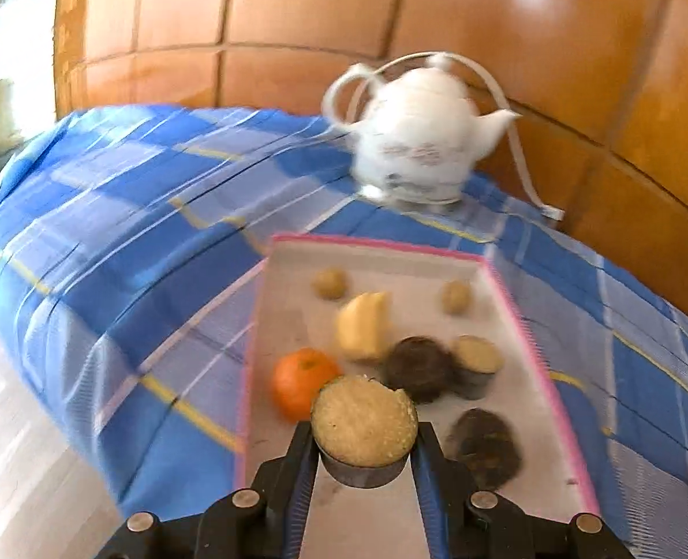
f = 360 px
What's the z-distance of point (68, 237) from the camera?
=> 29.7 centimetres
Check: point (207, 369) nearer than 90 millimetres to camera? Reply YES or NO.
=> NO
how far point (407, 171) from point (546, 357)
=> 25.3 centimetres
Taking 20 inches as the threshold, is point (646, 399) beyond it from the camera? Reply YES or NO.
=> NO
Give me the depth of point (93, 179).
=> 41.3 centimetres
